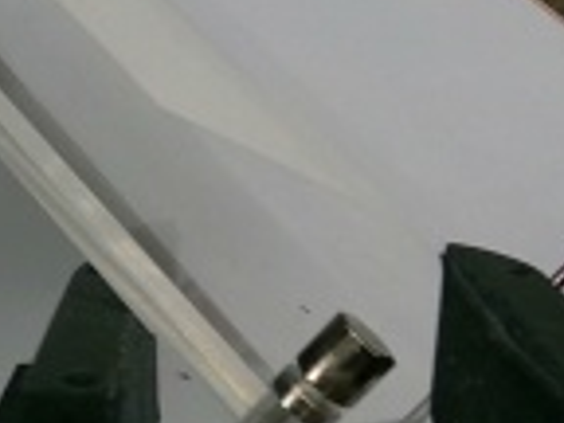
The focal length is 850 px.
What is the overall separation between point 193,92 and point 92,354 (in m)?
0.26

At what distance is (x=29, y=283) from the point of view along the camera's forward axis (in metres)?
0.24

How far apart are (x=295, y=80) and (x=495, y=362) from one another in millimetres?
282

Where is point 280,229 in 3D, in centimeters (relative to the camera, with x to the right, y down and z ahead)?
(-0.1, 0.6, 29.5)

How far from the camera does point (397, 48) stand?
407 mm

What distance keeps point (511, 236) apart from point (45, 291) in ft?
0.61

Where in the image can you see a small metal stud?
(330,366)

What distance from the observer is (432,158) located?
0.36m

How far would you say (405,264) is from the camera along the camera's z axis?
0.998 feet

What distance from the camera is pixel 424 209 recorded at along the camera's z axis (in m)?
0.33

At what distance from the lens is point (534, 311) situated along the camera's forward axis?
0.289 feet

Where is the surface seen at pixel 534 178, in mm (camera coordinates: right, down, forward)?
(107, -14, 373)

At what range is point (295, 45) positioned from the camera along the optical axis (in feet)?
1.24

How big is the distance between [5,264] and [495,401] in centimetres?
18.7

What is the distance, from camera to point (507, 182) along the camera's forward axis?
14.34 inches
